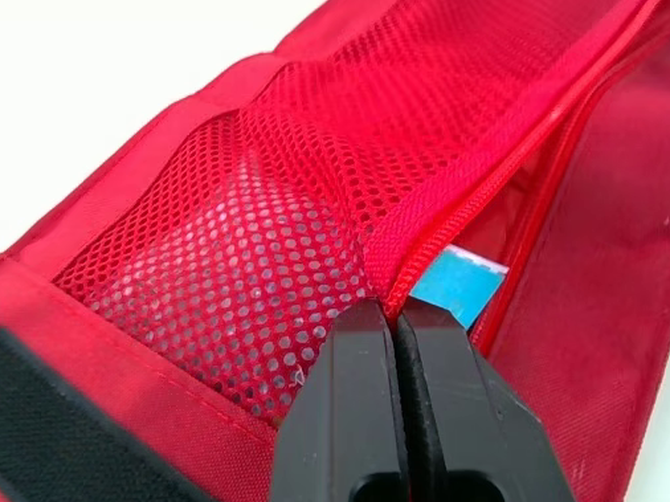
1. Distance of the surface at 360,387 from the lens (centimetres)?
Its depth is about 6.5 cm.
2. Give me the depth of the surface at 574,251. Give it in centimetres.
That's 12.7 cm.
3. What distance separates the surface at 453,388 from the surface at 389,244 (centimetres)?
It comes to 4.2 cm.
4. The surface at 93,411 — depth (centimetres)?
Roughly 11.4 cm from the viewpoint.
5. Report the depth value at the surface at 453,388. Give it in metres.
I'd say 0.064 m.
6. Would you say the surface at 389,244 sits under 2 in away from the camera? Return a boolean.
False
